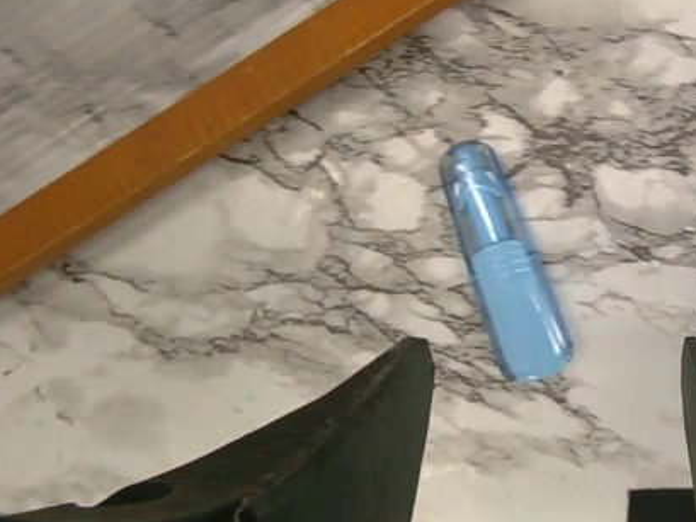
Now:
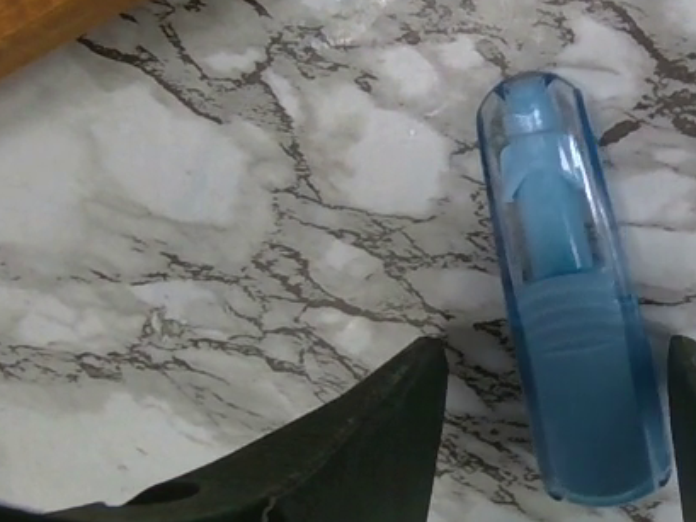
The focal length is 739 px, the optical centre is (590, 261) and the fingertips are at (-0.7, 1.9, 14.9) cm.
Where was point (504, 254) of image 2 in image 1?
[462, 243]
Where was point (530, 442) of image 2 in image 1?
[488, 356]
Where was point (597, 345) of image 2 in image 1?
[519, 285]
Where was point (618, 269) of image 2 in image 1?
[526, 243]
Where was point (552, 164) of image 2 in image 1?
[481, 185]
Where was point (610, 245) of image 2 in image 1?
[519, 231]
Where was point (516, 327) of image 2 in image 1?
[473, 282]
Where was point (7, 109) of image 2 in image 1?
[176, 199]
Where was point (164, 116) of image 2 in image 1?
[265, 190]
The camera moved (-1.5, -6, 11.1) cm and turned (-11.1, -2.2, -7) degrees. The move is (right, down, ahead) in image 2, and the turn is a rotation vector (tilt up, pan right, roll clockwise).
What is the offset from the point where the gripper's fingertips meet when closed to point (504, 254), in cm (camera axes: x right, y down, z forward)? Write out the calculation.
Match in image 1: (462, 243)
Lens distortion: small
Corrected for the turn = (462, 243) rotated by (11.1, 2.2, 7) degrees = (500, 84)
Disparity in y = 84 - 254 = -170 px
Pixels from centre = 84 - 261 = -177 px
Depth = (focal length * move down - pixels from centre * move ahead) / disparity = (739 * (-6) - (-177) * 11.1) / (-170) = (-4434 - (-1964.7)) / (-170) = -2469.3 / (-170) = 14.5 cm
Right of the camera = (x - centre x) * depth / focal length = (504 - 590) * 14.5 / 739 = -1.7 cm
Down from the camera = (y - centre y) * depth / focal length = (254 - 261) * 14.5 / 739 = -0.1 cm
From the fingertips = (right, down, depth) - fingertips = (-1.7, -0.1, 14.5) - (-0.7, 1.9, 14.9) = (-1.0, -2.0, -0.4) cm
Between the fingers? maybe
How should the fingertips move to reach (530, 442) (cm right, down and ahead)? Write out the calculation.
Match in image 1: (488, 356)
Lens distortion: small
Corrected for the turn = (488, 356) rotated by (11.1, 2.2, 7) degrees = (515, 201)
Disparity in y = 201 - 442 = -241 px
Pixels from centre = 201 - 261 = -60 px
Depth = (focal length * move down - pixels from centre * move ahead) / disparity = (739 * (-6) - (-60) * 11.1) / (-241) = (-4434 - (-666)) / (-241) = -3768 / (-241) = 15.6 cm
Right of the camera = (x - centre x) * depth / focal length = (530 - 590) * 15.6 / 739 = -1.3 cm
Down from the camera = (y - centre y) * depth / focal length = (442 - 261) * 15.6 / 739 = 3.8 cm
From the fingertips = (right, down, depth) - fingertips = (-1.3, 3.8, 15.6) - (-0.7, 1.9, 14.9) = (-0.6, 1.9, 0.7) cm
Between the fingers? maybe
